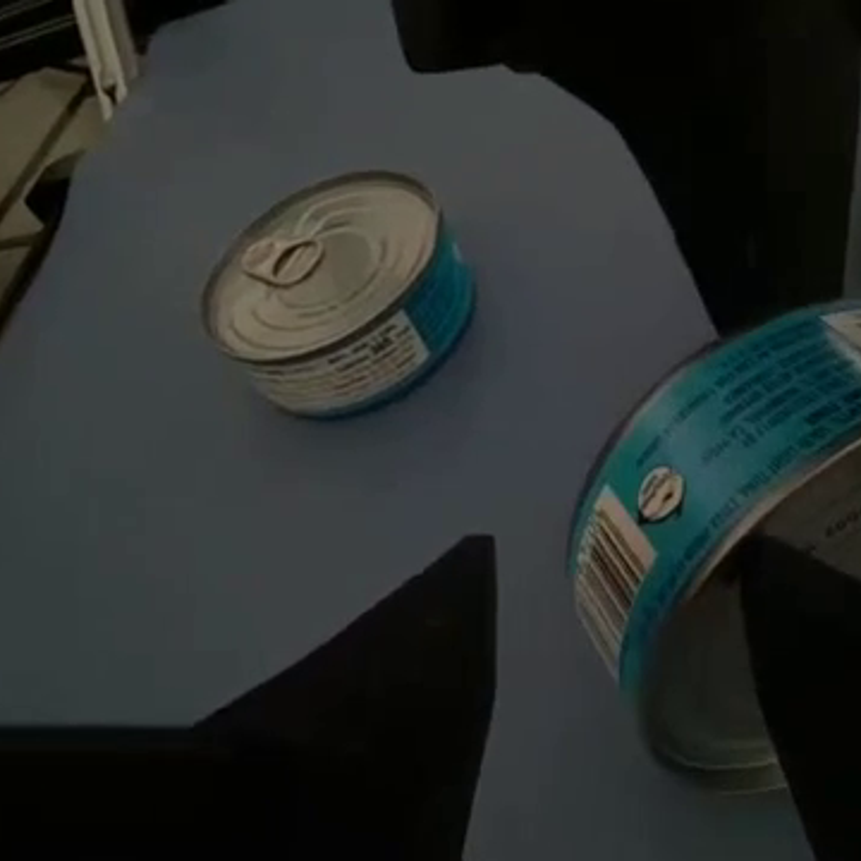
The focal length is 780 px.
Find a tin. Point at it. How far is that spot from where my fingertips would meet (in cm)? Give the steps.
Where the fingertips would meet: at (618, 567), depth ≈ 10.9 cm
Tin: at (338, 295), depth ≈ 23.9 cm
Ahead = object depth − fingertip depth = 23.9 − 10.9 = 13.0 cm
Right of the fingertips ≈ -7.3 cm
Down from the fingertips ≈ -6.2 cm
Total distance = √(ahead² + right² + down²) = √(13.0² + (-7.3)² + (-6.2)²) = 16.1 cm
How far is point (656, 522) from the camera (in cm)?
11.1
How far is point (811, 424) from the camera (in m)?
0.104
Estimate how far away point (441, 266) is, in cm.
23.9
